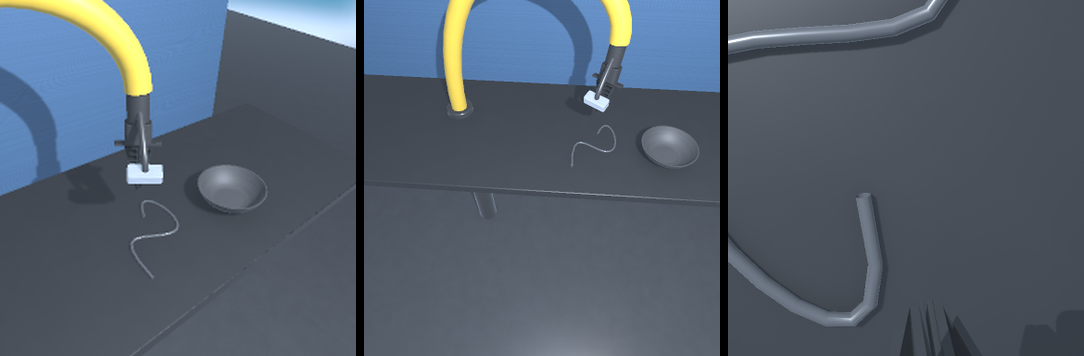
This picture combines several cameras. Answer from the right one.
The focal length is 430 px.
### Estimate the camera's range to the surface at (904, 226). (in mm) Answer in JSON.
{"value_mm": 176}

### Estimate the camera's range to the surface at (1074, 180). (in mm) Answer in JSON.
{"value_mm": 176}

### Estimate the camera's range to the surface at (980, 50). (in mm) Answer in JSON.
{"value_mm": 158}

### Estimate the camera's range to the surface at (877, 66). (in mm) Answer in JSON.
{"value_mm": 157}

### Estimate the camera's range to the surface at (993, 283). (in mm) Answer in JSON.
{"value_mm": 187}

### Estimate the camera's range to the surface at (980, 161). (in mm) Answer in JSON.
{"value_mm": 171}

